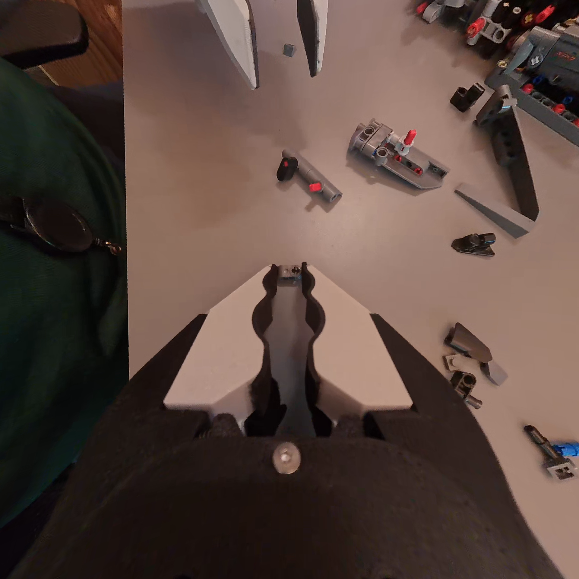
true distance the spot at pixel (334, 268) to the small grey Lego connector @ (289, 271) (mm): 29
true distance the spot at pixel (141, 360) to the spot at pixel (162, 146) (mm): 154
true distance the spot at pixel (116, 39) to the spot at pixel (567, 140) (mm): 698
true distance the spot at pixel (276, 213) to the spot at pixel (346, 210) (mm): 47
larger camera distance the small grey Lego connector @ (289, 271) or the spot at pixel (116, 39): spot at pixel (116, 39)
